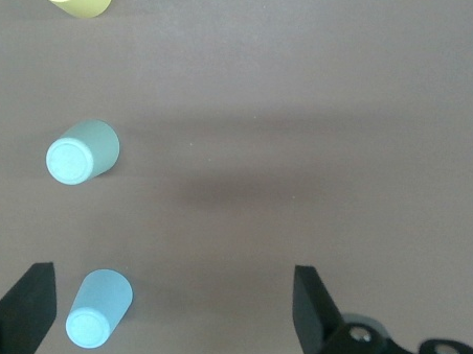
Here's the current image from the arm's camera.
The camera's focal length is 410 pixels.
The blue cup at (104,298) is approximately six centimetres in width.
